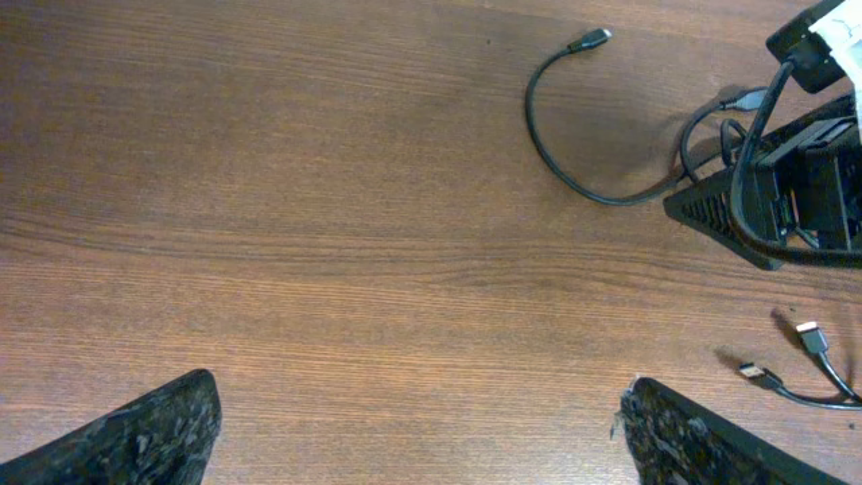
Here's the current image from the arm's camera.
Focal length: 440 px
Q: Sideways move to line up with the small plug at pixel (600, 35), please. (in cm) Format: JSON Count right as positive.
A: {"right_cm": 16.5}
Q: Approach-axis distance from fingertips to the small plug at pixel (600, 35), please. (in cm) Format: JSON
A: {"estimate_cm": 40.6}
